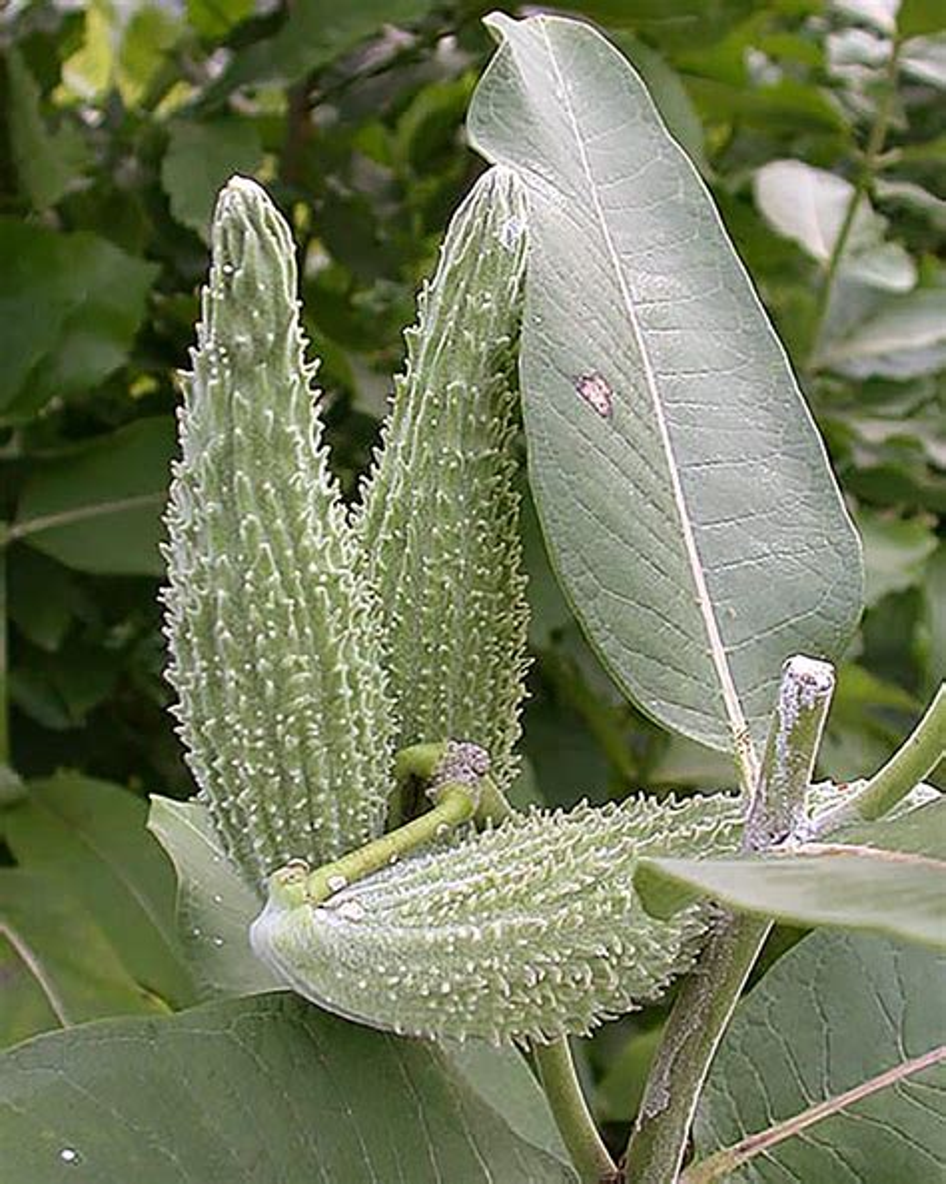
Am I right that the pale silvery leaf underside is closer to the camera than the milkweed seed pod at pixel [266, 574], or not? True or false?
false
Tell me how far into the scene the leaf midrib at pixel [665, 440] sits, measured from the camera. I need it in centimetres. Use a full sentence.
From the viewpoint of this photo, the leaf midrib at pixel [665, 440] is 41.7 centimeters away.
depth from camera for pixel [483, 865]
I need it in centimetres. Use a full sentence.
Pixel [483, 865] is at a depth of 35.3 centimeters.
Distance of pixel [412, 504] from the lens (centimetres)? Use a full sentence.
Pixel [412, 504] sits 37.7 centimeters from the camera.
Let me know the depth of pixel [50, 530]. I need it in centimetres. Use a full sentence.
From the lens, pixel [50, 530] is about 61.4 centimeters away.
